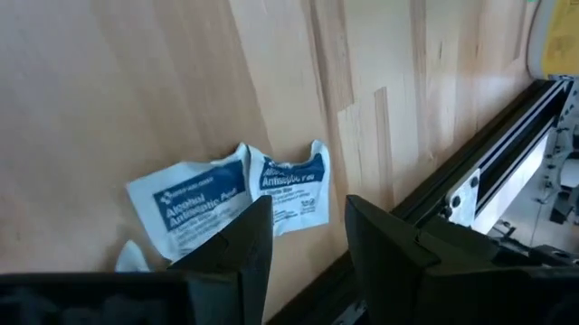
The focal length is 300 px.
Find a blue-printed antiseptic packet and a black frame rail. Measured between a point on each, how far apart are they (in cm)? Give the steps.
Blue-printed antiseptic packet: pixel (192, 197), depth ≈ 11.5 cm
Black frame rail: pixel (499, 147), depth ≈ 27.1 cm
Offset in the image plane ≈ 23.6 cm
Depth offset = 27.1 - 11.5 = 15.6 cm
Distance = sqrt(offset in the image plane^2 + depth offset^2) = sqrt(23.6^2 + 15.6^2) = 28.3 cm
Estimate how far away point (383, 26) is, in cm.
16.1
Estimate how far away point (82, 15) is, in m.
0.08
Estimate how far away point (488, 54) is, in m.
0.25
